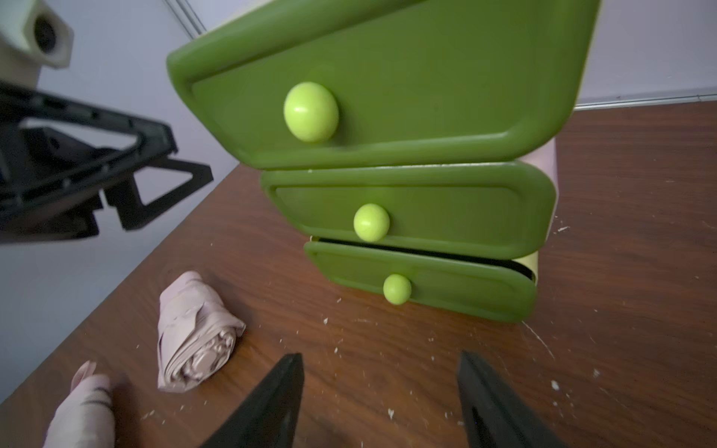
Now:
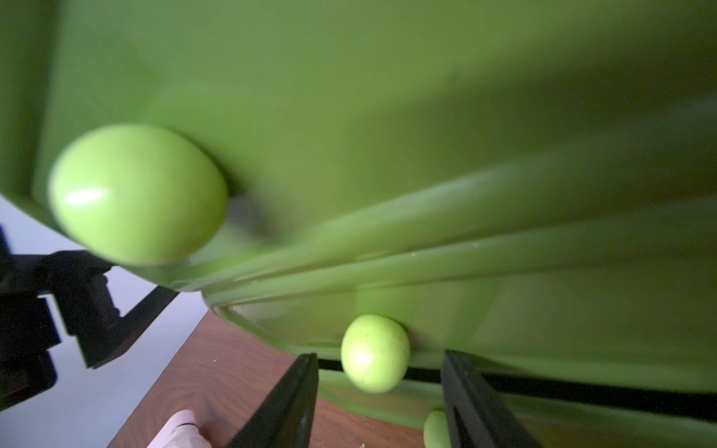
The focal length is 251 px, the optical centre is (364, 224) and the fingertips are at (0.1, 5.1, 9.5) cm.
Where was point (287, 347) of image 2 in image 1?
[302, 227]
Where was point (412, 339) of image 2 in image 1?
[391, 223]
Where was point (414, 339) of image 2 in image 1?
[392, 223]
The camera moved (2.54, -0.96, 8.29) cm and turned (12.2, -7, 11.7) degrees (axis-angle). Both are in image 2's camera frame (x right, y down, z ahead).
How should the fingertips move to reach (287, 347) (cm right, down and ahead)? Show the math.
In image 1: (302, 227)
Lens distortion: small, but non-square pixels can throw off triangulation
Estimated depth ≈ 13.6 cm
Right of the camera ≈ -4.2 cm
Down from the camera ≈ 6.2 cm
Offset = (right, down, depth) - fingertips = (-4.2, 6.2, 13.6) - (0.1, 5.1, 9.5) = (-4.3, 1.1, 4.1) cm
Between the fingers? no
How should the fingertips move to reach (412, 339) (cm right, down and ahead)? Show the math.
In image 1: (391, 223)
Lens distortion: small, but non-square pixels can throw off triangulation
Estimated depth ≈ 8.9 cm
Right of the camera ≈ 1.7 cm
Down from the camera ≈ 3.8 cm
Offset = (right, down, depth) - fingertips = (1.7, 3.8, 8.9) - (0.1, 5.1, 9.5) = (1.6, -1.3, -0.6) cm
Between the fingers? maybe
